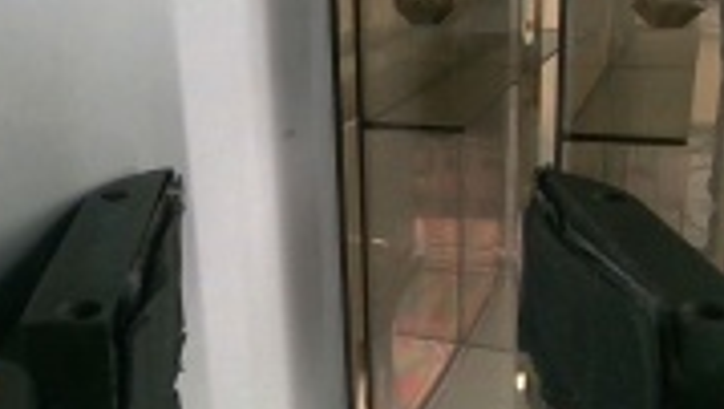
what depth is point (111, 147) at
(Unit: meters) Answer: approximately 0.097m
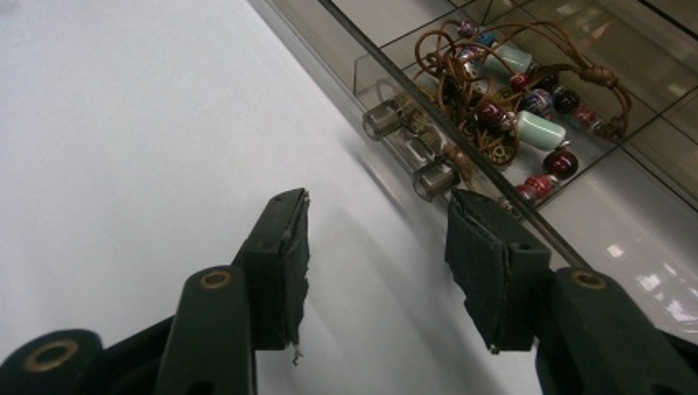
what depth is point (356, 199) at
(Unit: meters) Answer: approximately 0.118m
